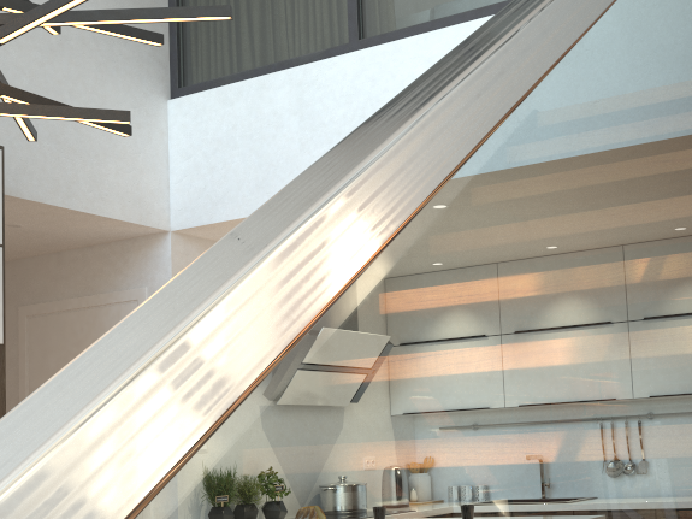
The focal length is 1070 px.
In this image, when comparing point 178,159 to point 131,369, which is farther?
point 178,159

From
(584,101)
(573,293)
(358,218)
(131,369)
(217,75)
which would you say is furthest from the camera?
(217,75)

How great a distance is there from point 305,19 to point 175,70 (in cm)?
83

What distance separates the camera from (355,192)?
0.98 feet

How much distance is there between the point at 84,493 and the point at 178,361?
0.04m

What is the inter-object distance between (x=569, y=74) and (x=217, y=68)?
5.37 metres

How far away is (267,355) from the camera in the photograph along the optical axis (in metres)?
0.26

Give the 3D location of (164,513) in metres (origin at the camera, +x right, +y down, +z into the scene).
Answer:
(-0.04, 0.05, 0.23)

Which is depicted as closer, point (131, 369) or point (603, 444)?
point (131, 369)

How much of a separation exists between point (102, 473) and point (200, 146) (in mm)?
5515

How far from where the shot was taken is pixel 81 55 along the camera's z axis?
17.5 ft

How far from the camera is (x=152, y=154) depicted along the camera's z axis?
5656mm

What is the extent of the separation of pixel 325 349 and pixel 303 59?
17.0ft

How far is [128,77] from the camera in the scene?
18.4 feet

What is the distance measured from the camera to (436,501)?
0.33m

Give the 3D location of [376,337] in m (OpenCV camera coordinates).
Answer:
(0.01, 0.02, 0.31)

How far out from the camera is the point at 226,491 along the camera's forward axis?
25 cm

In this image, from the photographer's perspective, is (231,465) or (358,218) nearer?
(231,465)

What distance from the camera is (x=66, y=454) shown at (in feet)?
0.66

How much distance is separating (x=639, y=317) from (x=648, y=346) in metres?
0.02

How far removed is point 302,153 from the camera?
527 centimetres

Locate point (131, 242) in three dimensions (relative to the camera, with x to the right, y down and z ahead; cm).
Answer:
(-113, -8, 583)

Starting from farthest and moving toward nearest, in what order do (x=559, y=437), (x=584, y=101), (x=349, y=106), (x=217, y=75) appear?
(x=217, y=75)
(x=349, y=106)
(x=584, y=101)
(x=559, y=437)
